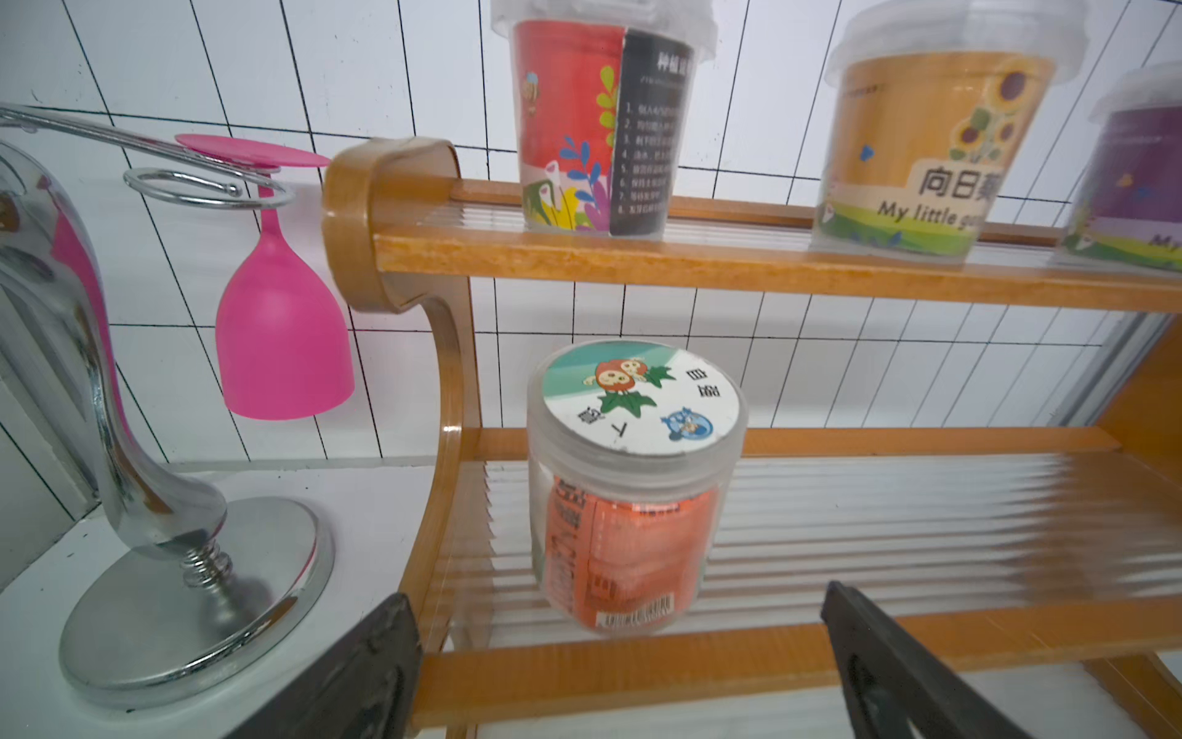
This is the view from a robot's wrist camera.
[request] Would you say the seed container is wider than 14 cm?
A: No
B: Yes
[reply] A
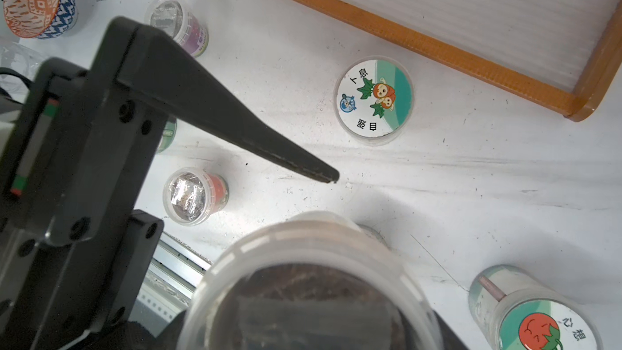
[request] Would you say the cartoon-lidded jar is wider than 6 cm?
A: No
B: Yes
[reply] B
